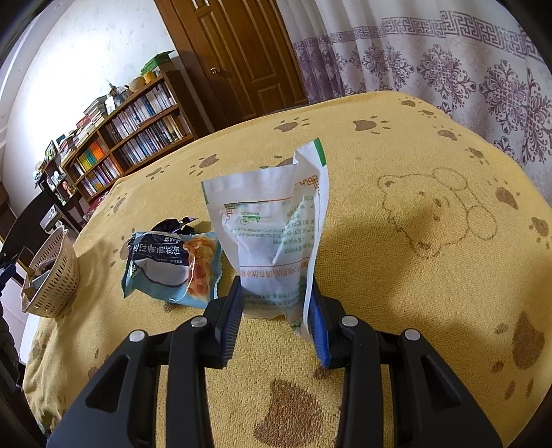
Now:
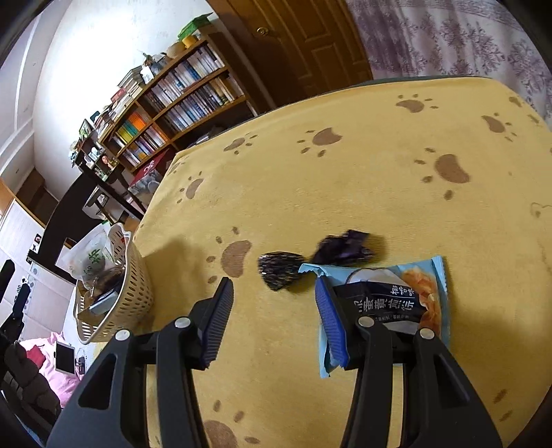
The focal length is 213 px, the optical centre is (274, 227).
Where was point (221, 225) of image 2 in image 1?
[126, 227]
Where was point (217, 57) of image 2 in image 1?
[171, 95]
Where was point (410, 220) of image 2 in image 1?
hidden
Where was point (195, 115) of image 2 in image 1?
[148, 150]
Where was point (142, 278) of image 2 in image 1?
[70, 266]
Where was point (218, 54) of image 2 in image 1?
[172, 92]
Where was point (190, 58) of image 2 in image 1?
[148, 94]
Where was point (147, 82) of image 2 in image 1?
[109, 112]
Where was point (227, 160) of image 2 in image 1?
[143, 183]
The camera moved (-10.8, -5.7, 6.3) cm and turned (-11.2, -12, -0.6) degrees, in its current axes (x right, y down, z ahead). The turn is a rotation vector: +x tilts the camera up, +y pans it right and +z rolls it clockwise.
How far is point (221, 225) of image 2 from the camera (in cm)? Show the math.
Same point in image 1: (126, 227)
Lens distortion: too large to triangulate
Depth by eye ≈ 25.5 cm
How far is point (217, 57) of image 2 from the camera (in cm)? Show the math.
Same point in image 1: (171, 95)
Lens distortion: too large to triangulate
Depth by eye ≈ 100.5 cm
